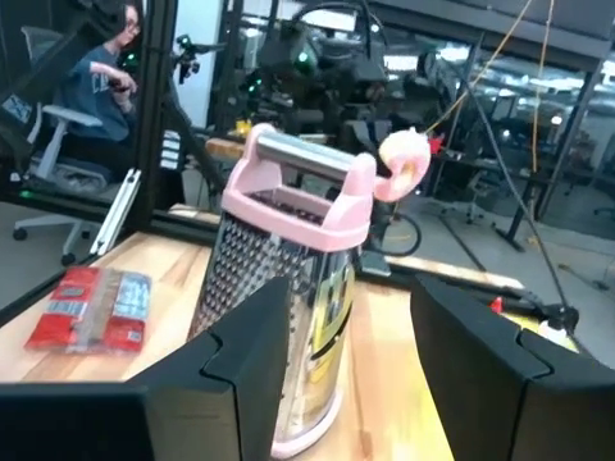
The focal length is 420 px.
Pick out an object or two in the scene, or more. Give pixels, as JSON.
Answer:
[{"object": "grater", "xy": [296, 295]}]

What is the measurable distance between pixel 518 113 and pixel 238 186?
4.824 meters

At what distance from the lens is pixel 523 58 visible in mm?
4198

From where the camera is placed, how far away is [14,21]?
108.65 inches

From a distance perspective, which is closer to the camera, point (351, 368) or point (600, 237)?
point (351, 368)

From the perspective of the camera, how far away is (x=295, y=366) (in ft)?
1.069

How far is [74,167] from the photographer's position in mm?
2029

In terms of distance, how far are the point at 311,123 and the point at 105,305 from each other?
31.4cm

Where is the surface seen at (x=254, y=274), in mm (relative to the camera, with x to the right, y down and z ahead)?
(-41, 34, 328)

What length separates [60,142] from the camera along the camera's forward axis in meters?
2.013

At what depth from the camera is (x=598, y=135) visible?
4.456m

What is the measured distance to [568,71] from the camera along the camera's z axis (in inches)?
165.44

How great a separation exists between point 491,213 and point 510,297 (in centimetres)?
453.7

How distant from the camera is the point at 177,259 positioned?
666 millimetres

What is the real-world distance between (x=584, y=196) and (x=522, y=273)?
188.5cm

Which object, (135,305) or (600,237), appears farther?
(600,237)

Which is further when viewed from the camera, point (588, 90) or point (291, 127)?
point (588, 90)

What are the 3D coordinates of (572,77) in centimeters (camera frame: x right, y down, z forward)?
(275.4, -159.4, 422.0)
